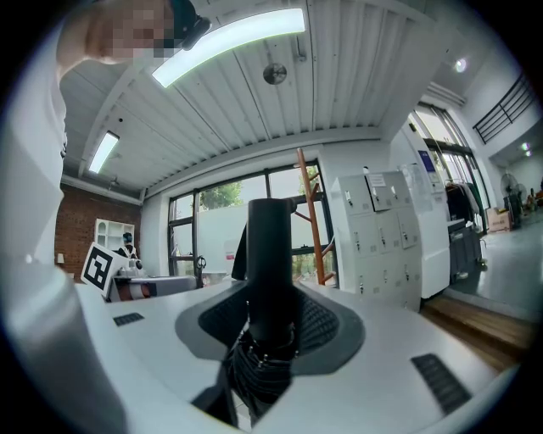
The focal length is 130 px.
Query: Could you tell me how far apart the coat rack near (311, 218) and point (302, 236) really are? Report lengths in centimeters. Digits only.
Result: 150
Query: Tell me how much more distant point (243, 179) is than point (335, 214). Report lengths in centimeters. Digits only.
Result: 82
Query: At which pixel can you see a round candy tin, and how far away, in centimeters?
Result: Not in view.
